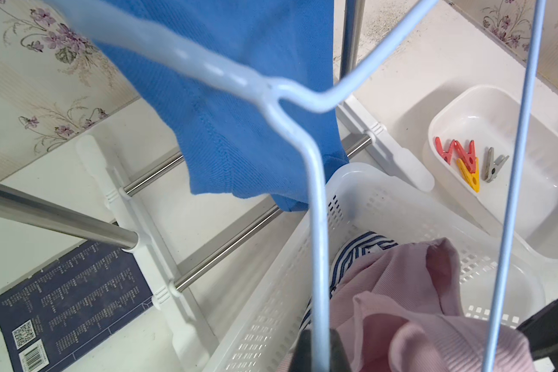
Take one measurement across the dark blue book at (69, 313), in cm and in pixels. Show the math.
Real span ≈ 13.1 cm
Opposite edges: (40, 269), (92, 348)
Span in pixels = √((92 − 40)² + (348 − 269)²) = 95 px
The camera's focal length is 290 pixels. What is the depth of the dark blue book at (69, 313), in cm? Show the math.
Depth = focal length × real span / span in pixels = 290 × 13.1 / 95 = 40.0 cm
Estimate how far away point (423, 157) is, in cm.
46.2
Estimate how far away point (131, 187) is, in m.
0.425
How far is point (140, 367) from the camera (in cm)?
37.8
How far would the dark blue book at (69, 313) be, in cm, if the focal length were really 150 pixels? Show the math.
Depth = focal length × real span / span in pixels = 150 × 13.1 / 95 = 20.7 cm
